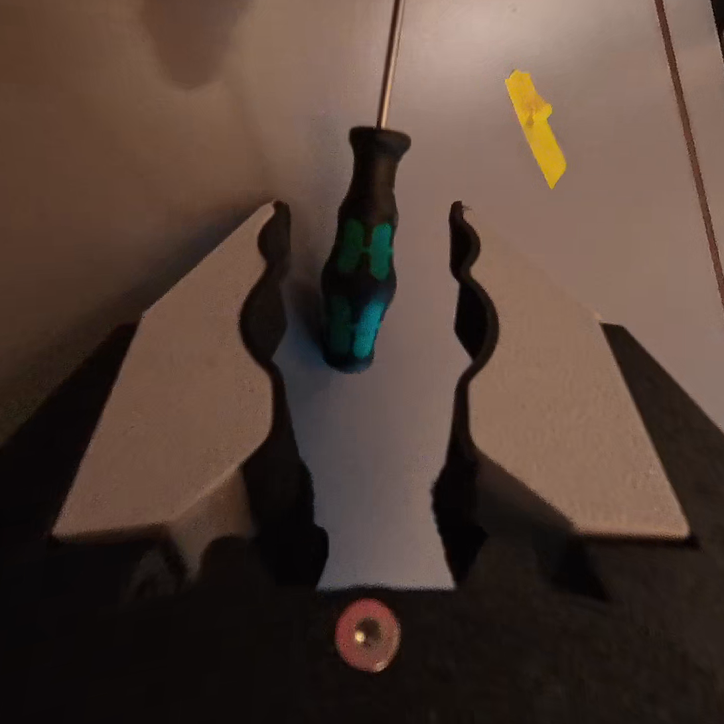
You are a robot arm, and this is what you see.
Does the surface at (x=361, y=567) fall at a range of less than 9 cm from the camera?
nope
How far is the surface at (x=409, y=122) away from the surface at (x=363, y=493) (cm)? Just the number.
12.7
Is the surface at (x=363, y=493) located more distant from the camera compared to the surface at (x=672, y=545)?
yep
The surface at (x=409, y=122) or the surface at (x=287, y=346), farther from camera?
surface at (x=409, y=122)
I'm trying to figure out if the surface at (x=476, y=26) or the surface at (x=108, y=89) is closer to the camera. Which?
surface at (x=108, y=89)
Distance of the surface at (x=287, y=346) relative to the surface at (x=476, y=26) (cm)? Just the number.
16.9
